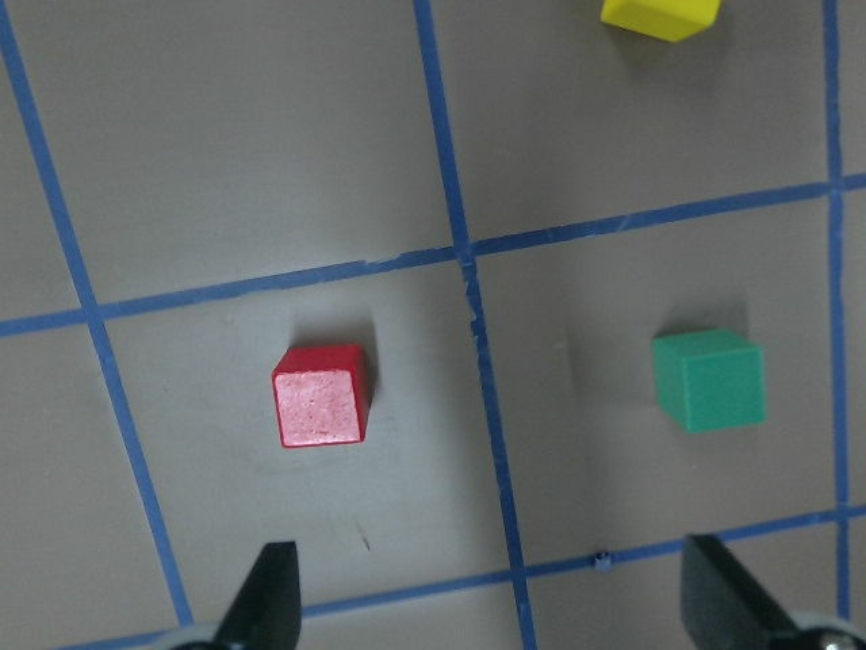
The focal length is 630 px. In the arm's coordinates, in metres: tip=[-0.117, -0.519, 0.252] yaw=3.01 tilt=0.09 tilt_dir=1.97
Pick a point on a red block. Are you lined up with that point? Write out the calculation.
Red block: at (320, 382)
Where the gripper would land: (439, 338)
Error right in the picture ≈ -0.072 m
Error up in the picture ≈ -0.014 m
Picture right, in the arm's axes = (cos(yaw), sin(yaw)) = (cos(3.01), sin(3.01)) = (-0.991, 0.131)
Picture up, in the arm's axes = (-sin(yaw), cos(yaw)) = (-0.131, -0.991)
Move = error right × picture right + error up × picture up = -0.072 × (-0.991, 0.131) + (-0.014) × (-0.131, -0.991) = (0.073, 0.004) m
New position = tip + move = (-0.117, -0.519) + (0.073, 0.004) = (-0.044, -0.515) m
Distance to move = √(0.073² + 0.004²) = 0.073 m
Lined up (within 0.02 m)? 0.073 ≥ 0.02, so no
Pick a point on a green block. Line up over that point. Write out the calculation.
Green block: at (711, 389)
Where the gripper would land: (439, 338)
Error right in the picture ≈ 0.163 m
Error up in the picture ≈ -0.026 m
Picture right, in the arm's axes = (cos(yaw), sin(yaw)) = (cos(3.01), sin(3.01)) = (-0.991, 0.131)
Picture up, in the arm's axes = (-sin(yaw), cos(yaw)) = (-0.131, -0.991)
Move = error right × picture right + error up × picture up = 0.163 × (-0.991, 0.131) + (-0.026) × (-0.131, -0.991) = (-0.158, 0.047) m
New position = tip + move = (-0.117, -0.519) + (-0.158, 0.047) = (-0.275, -0.472) m
Distance to move = √((-0.158)² + 0.047²) = 0.165 m
Already lined up (within 0.02 m)? 0.165 ≥ 0.02, so no
